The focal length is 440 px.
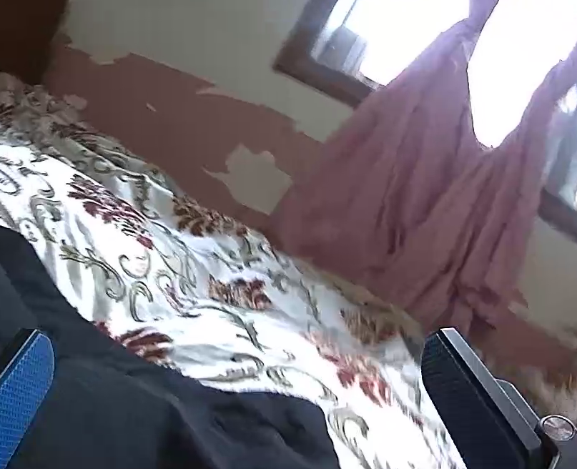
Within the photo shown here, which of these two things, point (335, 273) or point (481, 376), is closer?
point (481, 376)

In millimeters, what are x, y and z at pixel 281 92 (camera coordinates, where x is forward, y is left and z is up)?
(1256, 16, 418)

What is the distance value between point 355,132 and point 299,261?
1.277 feet

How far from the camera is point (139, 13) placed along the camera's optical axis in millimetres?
1335

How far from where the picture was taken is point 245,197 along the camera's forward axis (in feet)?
4.202

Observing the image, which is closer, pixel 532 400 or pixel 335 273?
pixel 532 400

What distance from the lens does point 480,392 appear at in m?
0.085

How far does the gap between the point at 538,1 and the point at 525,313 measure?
0.943 metres

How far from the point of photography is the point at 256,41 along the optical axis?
1.267 metres

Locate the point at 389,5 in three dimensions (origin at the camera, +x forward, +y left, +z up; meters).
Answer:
(1.230, -0.337, 0.710)

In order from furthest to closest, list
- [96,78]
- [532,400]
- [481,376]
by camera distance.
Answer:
[96,78] > [532,400] > [481,376]

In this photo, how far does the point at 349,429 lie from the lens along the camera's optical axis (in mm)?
383

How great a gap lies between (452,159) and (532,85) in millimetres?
376

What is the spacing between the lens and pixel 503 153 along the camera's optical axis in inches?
43.13

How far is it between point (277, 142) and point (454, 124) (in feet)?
1.672

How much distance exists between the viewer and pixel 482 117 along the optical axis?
116.0 cm

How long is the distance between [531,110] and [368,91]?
490 millimetres

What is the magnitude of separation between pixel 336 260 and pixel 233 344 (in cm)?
74.3

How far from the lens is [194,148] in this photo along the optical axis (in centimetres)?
131.0

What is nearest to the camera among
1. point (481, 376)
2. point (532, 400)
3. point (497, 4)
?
point (481, 376)

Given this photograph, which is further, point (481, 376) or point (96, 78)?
point (96, 78)

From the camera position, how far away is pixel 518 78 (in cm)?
113.8

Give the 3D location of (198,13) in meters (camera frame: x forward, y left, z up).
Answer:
(1.299, 0.283, 0.726)
